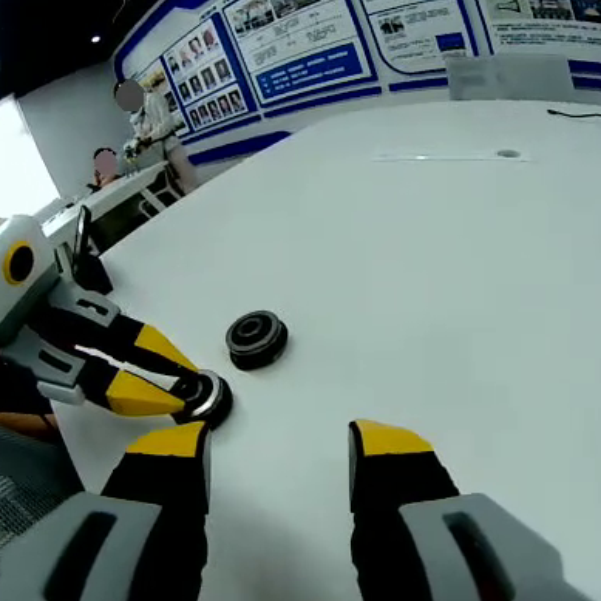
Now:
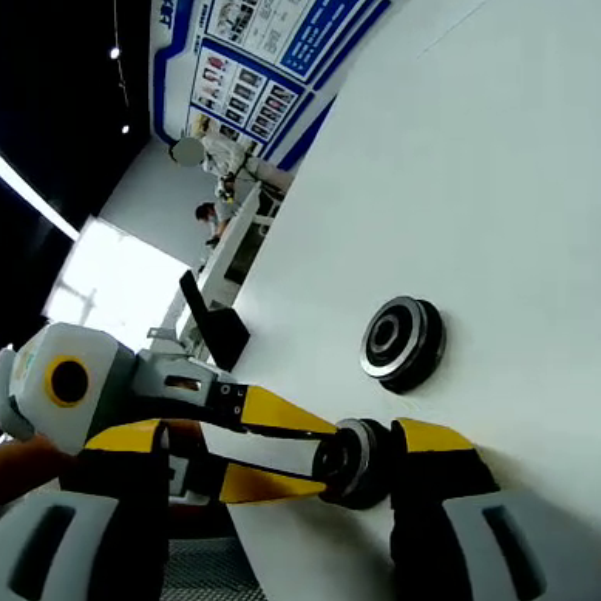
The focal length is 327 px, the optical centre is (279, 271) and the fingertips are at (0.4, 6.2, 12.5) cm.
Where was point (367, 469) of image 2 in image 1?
[212, 405]
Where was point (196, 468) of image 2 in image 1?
[89, 369]
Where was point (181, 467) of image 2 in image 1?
[78, 365]
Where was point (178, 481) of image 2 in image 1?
[73, 374]
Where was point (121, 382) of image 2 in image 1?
[43, 290]
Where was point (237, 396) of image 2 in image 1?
[133, 327]
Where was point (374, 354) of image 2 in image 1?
[237, 336]
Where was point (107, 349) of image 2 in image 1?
[49, 254]
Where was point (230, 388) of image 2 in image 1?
[130, 321]
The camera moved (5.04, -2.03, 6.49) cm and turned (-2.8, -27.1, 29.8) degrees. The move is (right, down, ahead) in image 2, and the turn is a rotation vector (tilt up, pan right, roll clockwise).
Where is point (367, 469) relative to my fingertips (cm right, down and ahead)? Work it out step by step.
Same point in image 1: (212, 405)
Lens distortion: too large to triangulate
Depth ≈ 10.9 cm
Right of the camera ≈ 3.5 cm
Down from the camera ≈ 7.8 cm
From the fingertips = (right, down, depth) - fingertips = (3.5, 7.8, 10.9) - (0.4, 6.2, 12.5) = (3.1, 1.6, -1.6) cm
If I closed now, would that point be between the fingertips? maybe
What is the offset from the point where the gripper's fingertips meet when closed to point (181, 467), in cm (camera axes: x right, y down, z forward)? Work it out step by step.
Same point in image 1: (78, 365)
Lens distortion: too large to triangulate
Depth ≈ 13.5 cm
Right of the camera ≈ -4.8 cm
Down from the camera ≈ 9.6 cm
From the fingertips = (right, down, depth) - fingertips = (-4.8, 9.6, 13.5) - (0.4, 6.2, 12.5) = (-5.2, 3.4, 1.0) cm
If I closed now, would that point be between the fingertips? no
